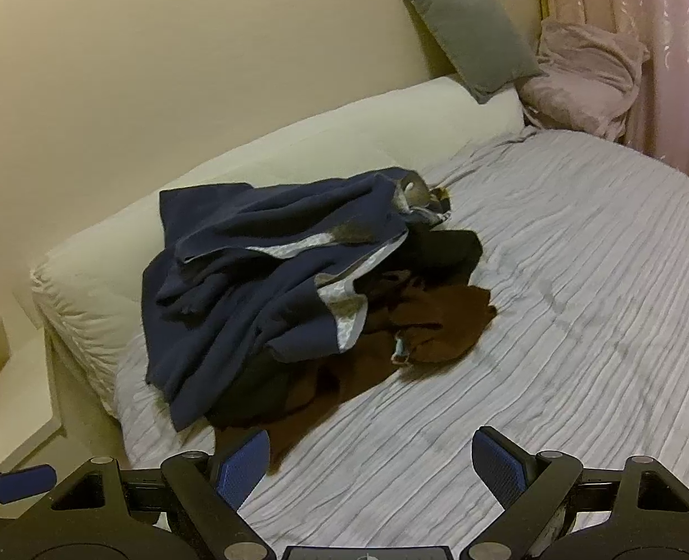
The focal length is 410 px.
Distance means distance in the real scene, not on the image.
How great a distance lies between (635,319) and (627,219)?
31.8cm

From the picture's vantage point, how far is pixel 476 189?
3.054ft

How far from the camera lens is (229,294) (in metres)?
0.514

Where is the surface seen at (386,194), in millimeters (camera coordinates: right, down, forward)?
(51, -107, 504)

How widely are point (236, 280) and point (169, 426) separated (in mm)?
264

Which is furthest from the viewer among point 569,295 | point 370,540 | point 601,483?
point 569,295

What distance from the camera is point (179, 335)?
533mm

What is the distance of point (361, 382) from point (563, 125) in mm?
1155

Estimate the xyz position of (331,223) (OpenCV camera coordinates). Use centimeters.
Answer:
(-1.6, -6.8, 49.6)

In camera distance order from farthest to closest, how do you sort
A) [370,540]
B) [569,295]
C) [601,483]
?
[569,295], [370,540], [601,483]

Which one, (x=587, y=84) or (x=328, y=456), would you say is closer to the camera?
(x=328, y=456)

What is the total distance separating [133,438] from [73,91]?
27.31 inches

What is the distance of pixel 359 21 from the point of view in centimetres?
99.0

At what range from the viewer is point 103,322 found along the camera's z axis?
705mm

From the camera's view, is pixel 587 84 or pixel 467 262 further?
pixel 587 84

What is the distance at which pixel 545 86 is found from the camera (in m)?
1.166

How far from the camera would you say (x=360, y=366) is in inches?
20.53

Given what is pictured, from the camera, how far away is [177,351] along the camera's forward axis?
51.6cm

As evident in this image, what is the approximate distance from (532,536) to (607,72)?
1670 millimetres

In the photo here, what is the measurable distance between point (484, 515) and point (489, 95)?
3.778ft

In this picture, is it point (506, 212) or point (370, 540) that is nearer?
point (370, 540)

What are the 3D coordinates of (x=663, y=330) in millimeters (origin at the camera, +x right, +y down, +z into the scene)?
(511, 63, 519)

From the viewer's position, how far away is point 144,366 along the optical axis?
2.120 ft
